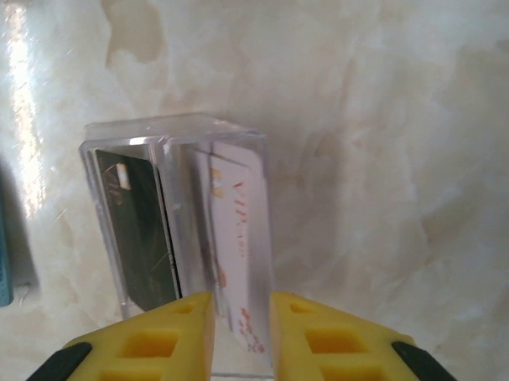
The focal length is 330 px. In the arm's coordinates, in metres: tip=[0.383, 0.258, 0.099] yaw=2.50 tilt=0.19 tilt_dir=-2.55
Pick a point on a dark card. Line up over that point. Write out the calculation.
Dark card: pixel (133, 194)
Spot straight below the gripper: (230, 206)
Error right in the image ≈ -0.042 m
Error up in the image ≈ 0.019 m
Image right, in the arm's axes = (cos(yaw), sin(yaw)) = (cos(2.50), sin(2.50)) = (-0.801, 0.598)
Image up, in the arm's axes = (-sin(yaw), cos(yaw)) = (-0.598, -0.801)
Move = error right × image right + error up × image up = -0.042 × (-0.801, 0.598) + 0.019 × (-0.598, -0.801) = (0.022, -0.040) m
New position = tip + move = (0.383, 0.258) + (0.022, -0.040) = (0.405, 0.218) m
Length of the move = √(0.022² + (-0.040)²) = 0.046 m
Already lined up (within 0.02 m)? 0.046 ≥ 0.02, so no
